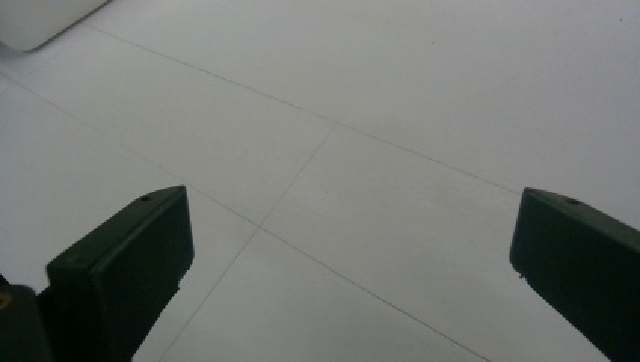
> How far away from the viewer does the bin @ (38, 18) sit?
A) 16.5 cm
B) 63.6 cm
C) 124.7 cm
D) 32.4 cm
D) 32.4 cm
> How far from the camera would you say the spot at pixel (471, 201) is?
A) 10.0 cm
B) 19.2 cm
B) 19.2 cm
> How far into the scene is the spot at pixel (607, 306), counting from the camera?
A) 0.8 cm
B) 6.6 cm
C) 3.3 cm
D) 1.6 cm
B) 6.6 cm
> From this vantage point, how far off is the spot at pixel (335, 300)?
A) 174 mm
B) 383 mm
A) 174 mm
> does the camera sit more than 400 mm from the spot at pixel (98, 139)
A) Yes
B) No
B) No
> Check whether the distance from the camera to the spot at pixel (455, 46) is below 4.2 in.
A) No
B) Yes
A) No
